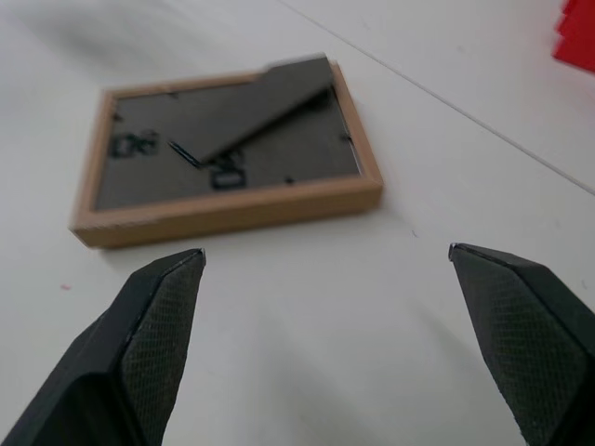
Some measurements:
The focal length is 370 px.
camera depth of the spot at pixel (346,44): 32.1 cm.
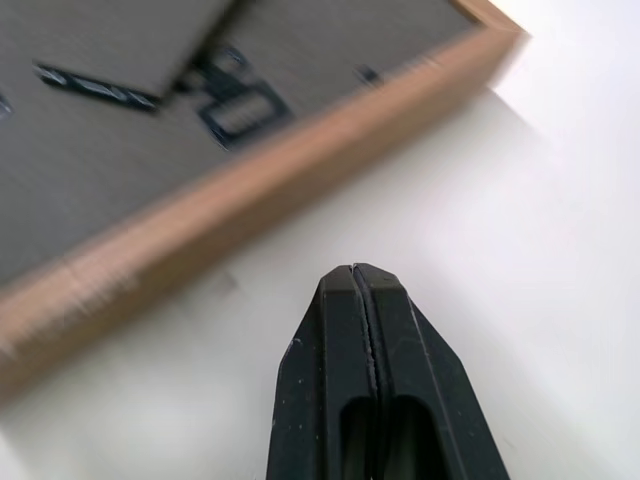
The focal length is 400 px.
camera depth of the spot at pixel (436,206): 13.4 cm.
